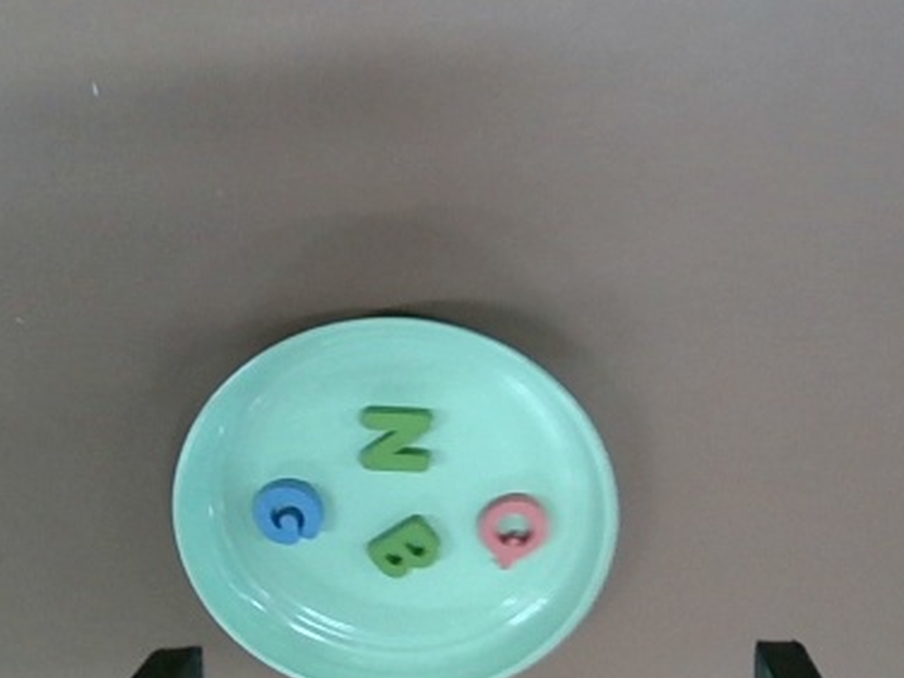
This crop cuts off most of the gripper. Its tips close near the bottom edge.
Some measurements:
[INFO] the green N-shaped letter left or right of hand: Left
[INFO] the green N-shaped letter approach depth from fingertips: 25.9 cm
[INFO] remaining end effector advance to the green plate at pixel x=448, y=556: 28.0 cm
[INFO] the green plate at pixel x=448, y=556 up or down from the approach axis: Down
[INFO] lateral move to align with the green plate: 3.2 cm left
